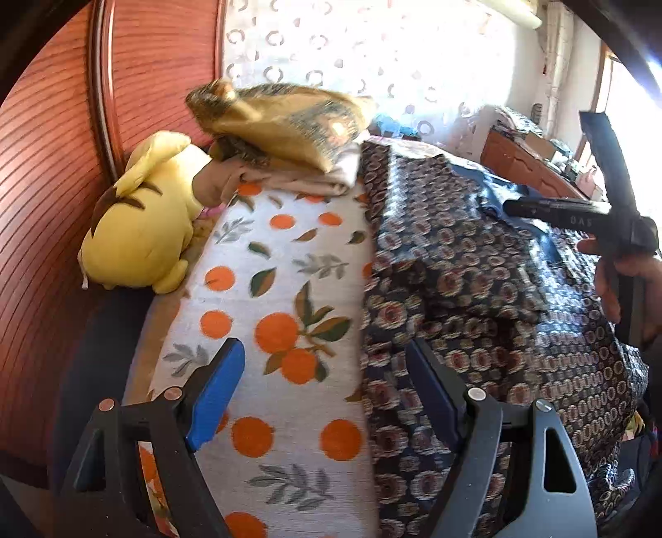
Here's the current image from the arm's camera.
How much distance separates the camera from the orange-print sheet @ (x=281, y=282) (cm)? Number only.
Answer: 15.5
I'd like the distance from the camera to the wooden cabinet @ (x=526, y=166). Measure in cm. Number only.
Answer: 125.4
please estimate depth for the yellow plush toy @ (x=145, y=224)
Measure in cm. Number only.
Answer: 34.3
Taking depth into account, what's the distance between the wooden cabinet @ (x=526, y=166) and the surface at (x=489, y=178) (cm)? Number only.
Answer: 158.8
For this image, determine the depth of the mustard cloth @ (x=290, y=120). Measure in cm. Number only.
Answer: 20.1
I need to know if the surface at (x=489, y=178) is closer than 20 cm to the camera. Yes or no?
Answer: no
